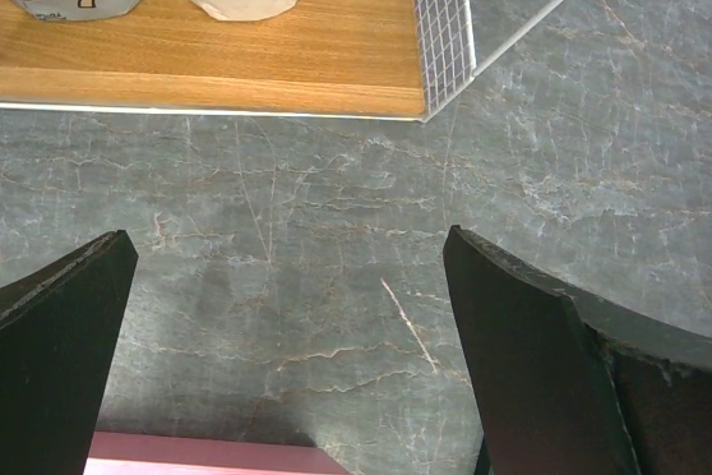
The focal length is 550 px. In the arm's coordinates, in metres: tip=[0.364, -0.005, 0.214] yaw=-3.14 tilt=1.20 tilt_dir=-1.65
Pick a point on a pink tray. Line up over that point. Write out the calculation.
Pink tray: pixel (129, 456)
Where the gripper would land: (223, 304)
Error right in the image ≈ -0.046 m
Error up in the image ≈ -0.075 m
Image right, in the arm's axes = (cos(yaw), sin(yaw)) = (cos(-3.14), sin(-3.14)) = (-1.000, -0.002)
Image up, in the arm's axes = (-sin(yaw), cos(yaw)) = (0.002, -1.000)
Move = error right * image right + error up * image up = -0.046 * (-1.000, -0.002) + (-0.075) * (0.002, -1.000) = (0.046, 0.075) m
New position = tip + move = (0.364, -0.005) + (0.046, 0.075) = (0.410, 0.070) m
Length of the move = sqrt(0.046^2 + 0.075^2) = 0.088 m
Lined up already (within 0.02 m)? 0.088 >= 0.02, so no
